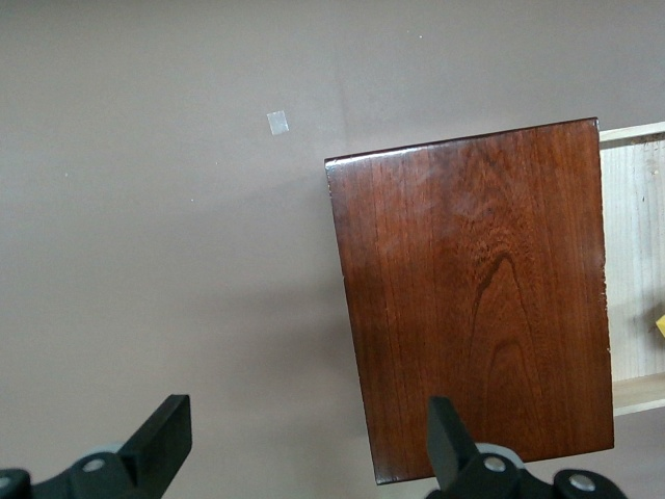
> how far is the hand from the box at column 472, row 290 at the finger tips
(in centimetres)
~26.9 cm
